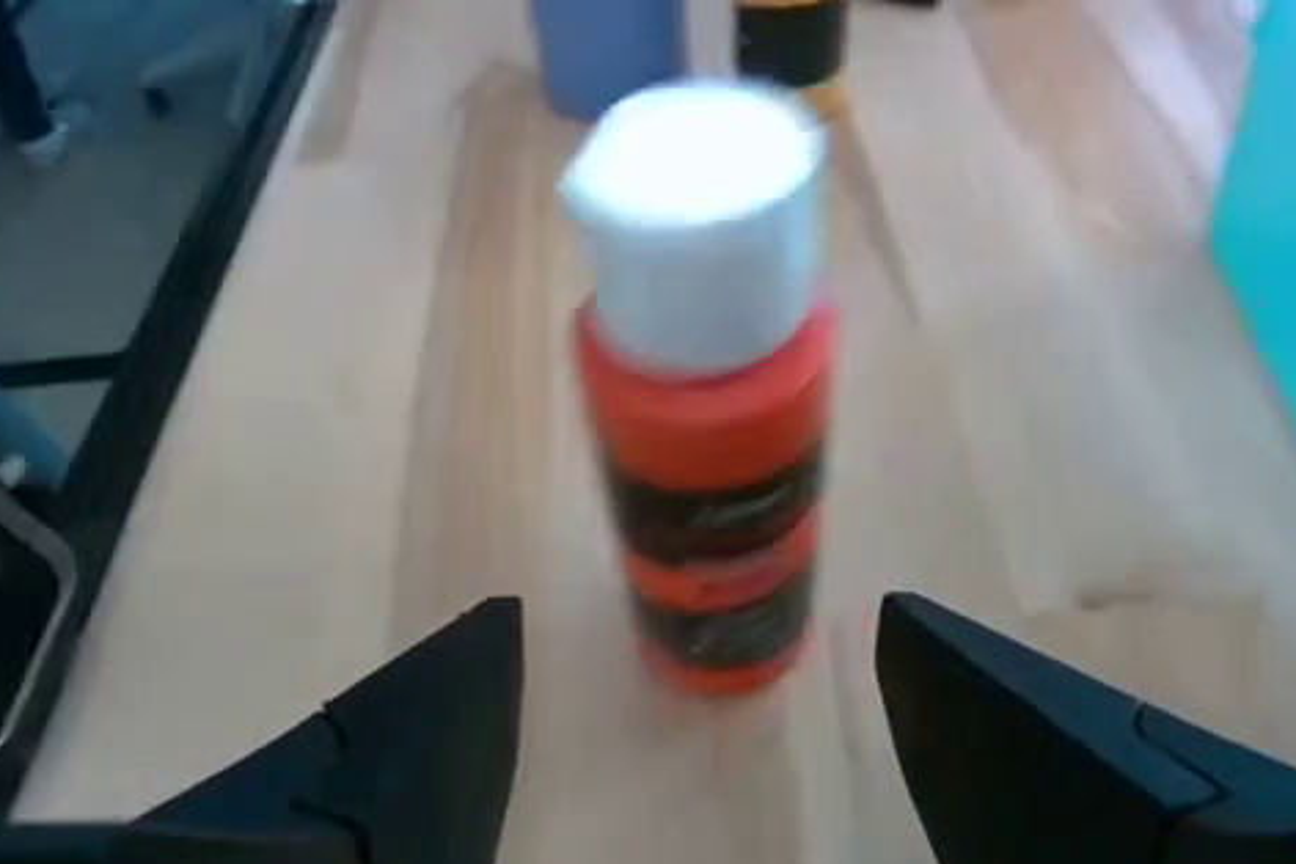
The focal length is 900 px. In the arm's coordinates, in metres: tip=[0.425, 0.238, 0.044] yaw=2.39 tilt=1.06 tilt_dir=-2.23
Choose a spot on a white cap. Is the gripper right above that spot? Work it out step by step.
White cap: pixel (692, 196)
Going straight down, the gripper lands at: (755, 801)
Error right in the image ≈ 0.003 m
Error up in the image ≈ 0.023 m
Image right, in the arm's axes = (cos(yaw), sin(yaw)) = (cos(2.39), sin(2.39)) = (-0.731, 0.683)
Image up, in the arm's axes = (-sin(yaw), cos(yaw)) = (-0.683, -0.731)
Move = error right * image right + error up * image up = 0.003 * (-0.731, 0.683) + 0.023 * (-0.683, -0.731) = (-0.018, -0.015) m
New position = tip + move = (0.425, 0.238) + (-0.018, -0.015) = (0.407, 0.223) m
Distance to move = sqrt((-0.018)^2 + (-0.015)^2) = 0.023 m
Lined up (within 0.02 m)? 0.023 >= 0.02, so no
